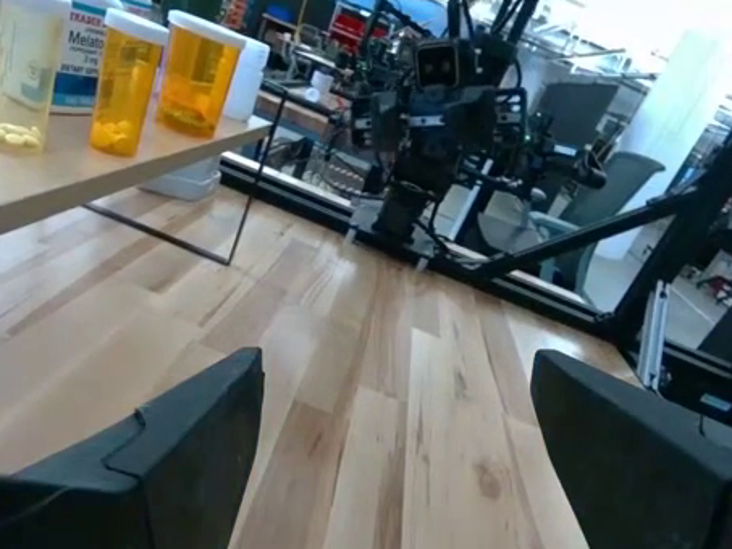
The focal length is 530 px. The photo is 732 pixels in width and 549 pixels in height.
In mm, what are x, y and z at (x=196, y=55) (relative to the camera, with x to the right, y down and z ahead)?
(-99, -128, 307)

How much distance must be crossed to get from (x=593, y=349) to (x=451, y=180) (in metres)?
0.303

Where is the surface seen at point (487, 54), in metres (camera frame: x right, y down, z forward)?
(0.140, -0.256, 0.611)

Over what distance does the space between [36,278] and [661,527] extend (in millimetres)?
429

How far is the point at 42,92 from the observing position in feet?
0.679

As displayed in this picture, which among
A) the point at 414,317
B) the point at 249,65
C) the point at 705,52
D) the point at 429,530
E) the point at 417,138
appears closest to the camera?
the point at 429,530

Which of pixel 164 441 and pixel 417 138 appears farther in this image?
pixel 417 138

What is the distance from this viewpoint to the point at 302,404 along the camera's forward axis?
14.81 inches

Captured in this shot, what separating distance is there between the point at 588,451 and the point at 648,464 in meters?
0.015

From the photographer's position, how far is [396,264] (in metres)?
0.725

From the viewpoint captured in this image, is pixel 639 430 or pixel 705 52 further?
pixel 705 52

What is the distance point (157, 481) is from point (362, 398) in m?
0.361

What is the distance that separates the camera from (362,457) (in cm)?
35.1

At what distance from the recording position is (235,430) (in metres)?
0.086

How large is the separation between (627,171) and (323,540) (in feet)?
7.468

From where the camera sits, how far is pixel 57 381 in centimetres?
30.7

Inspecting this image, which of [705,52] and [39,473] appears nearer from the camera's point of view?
[39,473]

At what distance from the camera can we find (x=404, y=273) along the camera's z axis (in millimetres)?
703

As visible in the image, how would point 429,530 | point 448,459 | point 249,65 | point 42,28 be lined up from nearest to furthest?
point 42,28 < point 429,530 < point 448,459 < point 249,65

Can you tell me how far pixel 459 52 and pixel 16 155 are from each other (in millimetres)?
492

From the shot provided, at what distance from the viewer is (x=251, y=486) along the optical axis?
0.962ft

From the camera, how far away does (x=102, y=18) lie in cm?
25.7

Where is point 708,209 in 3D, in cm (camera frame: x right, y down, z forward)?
(44.4, -8.5, 67.9)
